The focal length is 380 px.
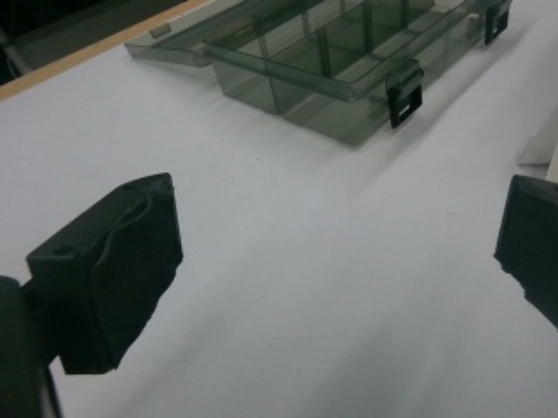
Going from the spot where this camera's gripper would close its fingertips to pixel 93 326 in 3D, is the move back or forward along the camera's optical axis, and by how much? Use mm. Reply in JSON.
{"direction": "back", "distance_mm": 37}

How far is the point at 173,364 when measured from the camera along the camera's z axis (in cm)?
14.8

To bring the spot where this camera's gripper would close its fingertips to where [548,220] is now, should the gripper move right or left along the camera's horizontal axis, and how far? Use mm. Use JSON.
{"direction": "right", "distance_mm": 42}

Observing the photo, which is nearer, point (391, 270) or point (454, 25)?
point (391, 270)

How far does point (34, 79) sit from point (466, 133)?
44.2 centimetres

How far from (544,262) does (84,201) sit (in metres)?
0.230

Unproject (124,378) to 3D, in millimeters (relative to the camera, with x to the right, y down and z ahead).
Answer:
(-58, 65, 149)

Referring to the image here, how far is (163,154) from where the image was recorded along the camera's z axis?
9.78 inches

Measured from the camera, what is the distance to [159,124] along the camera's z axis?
0.275 metres

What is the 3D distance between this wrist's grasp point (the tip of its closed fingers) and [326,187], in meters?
0.092

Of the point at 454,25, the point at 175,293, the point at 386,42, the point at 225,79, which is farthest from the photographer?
the point at 386,42

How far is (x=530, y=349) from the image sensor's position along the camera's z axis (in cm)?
12.1

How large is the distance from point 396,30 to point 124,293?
299 millimetres

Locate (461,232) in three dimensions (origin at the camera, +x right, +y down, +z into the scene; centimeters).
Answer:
(8.0, 1.0, 16.0)

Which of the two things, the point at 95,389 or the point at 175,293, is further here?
the point at 175,293

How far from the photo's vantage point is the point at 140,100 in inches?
12.04

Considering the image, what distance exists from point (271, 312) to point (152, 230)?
0.081 metres

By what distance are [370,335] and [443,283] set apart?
0.121ft

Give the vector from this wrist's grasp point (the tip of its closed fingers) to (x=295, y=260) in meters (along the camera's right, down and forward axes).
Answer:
(-0.007, 0.028, 0.063)

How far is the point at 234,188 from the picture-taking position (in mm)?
212

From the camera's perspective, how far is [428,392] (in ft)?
0.394

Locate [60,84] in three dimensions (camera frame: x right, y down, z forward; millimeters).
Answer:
(-195, -112, 357)

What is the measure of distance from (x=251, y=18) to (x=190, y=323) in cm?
21.8

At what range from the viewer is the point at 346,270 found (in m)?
0.160

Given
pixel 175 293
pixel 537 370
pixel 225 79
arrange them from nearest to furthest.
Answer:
pixel 537 370 → pixel 175 293 → pixel 225 79

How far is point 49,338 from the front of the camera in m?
0.069

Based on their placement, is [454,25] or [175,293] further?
[454,25]
